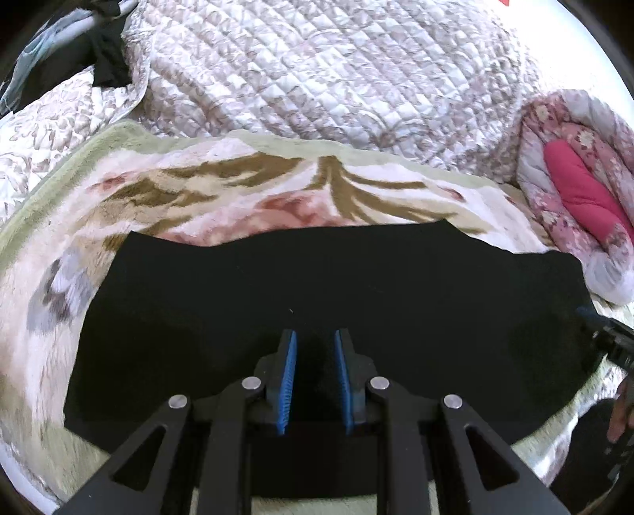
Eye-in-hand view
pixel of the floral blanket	(246, 190)
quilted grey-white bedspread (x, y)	(317, 71)
